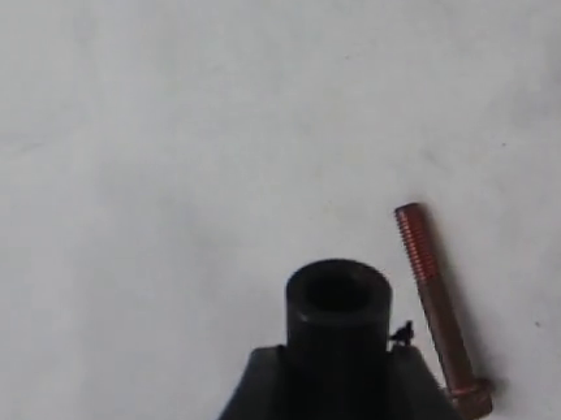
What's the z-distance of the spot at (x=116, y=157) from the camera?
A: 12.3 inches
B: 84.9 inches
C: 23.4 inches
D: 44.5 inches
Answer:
A
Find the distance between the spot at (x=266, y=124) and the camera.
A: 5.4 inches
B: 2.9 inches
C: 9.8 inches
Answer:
C
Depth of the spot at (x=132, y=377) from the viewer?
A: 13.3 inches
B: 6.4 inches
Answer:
A
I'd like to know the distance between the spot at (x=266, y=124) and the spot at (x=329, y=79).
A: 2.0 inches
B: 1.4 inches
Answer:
B
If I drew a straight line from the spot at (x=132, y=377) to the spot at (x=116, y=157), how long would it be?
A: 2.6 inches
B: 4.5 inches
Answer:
B
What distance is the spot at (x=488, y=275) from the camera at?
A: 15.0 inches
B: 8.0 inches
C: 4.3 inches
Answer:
B
